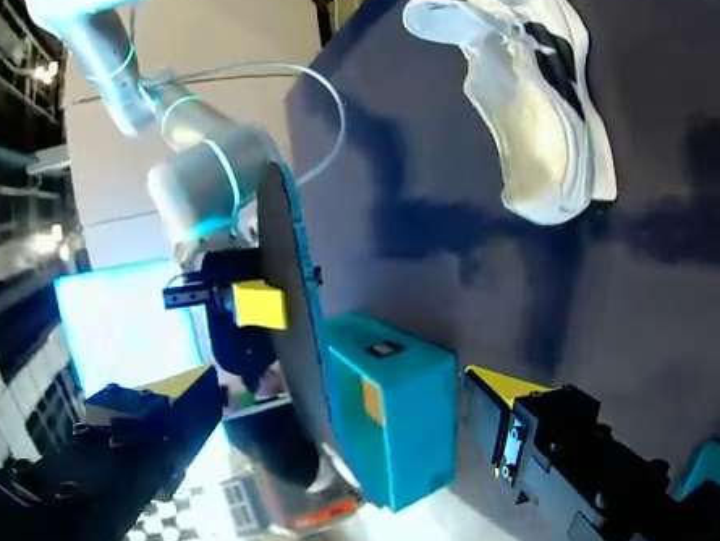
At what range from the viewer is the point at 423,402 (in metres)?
0.501

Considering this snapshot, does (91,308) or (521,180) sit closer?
(521,180)

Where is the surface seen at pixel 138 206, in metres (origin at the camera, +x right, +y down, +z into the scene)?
(-1.369, -0.372, 1.774)

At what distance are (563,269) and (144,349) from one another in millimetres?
1555

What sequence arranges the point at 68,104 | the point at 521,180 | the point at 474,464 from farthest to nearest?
the point at 68,104 → the point at 474,464 → the point at 521,180

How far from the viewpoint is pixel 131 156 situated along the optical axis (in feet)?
5.484

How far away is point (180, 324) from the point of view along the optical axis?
1.358 m

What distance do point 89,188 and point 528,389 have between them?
231.8 cm

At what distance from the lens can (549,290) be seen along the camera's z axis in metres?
0.349

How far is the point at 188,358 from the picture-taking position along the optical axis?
1.390 metres

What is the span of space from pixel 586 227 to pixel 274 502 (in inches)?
123.84

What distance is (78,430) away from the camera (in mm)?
55

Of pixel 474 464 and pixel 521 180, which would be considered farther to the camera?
pixel 474 464

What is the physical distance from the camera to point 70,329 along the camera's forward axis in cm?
109.0

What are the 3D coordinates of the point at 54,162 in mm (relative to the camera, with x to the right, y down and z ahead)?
(-4078, -1339, 3030)

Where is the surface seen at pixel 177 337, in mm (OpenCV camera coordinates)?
(-807, 314, 1355)

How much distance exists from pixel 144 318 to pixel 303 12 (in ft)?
7.395

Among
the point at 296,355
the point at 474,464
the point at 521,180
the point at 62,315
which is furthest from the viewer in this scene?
the point at 62,315

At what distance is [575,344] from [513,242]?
144mm

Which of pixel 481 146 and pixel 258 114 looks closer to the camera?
pixel 481 146

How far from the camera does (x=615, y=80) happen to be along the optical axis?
212 mm

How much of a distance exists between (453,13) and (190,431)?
309 millimetres

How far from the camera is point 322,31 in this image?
6.684ft
